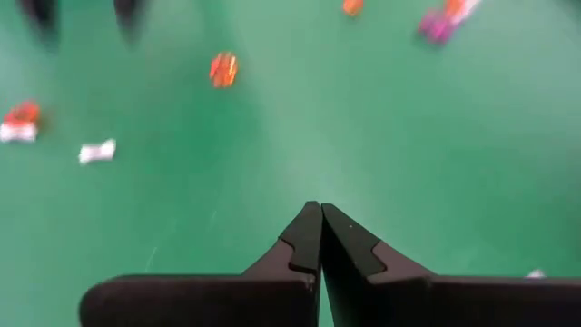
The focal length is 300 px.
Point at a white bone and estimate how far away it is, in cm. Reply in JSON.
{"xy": [93, 151], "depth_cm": 23.2}
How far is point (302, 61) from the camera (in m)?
0.279
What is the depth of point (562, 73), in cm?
27.9
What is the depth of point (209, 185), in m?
0.222
